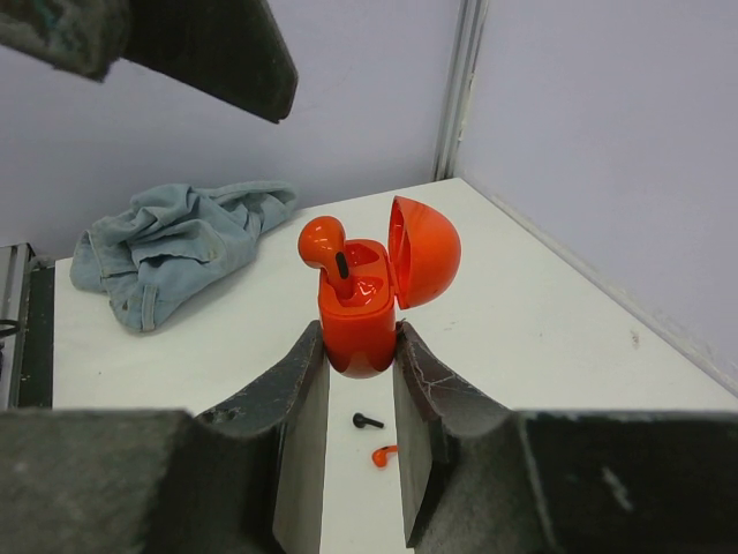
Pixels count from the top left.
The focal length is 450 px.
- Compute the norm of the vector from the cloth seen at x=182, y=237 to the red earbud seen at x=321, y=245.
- About 572 millimetres
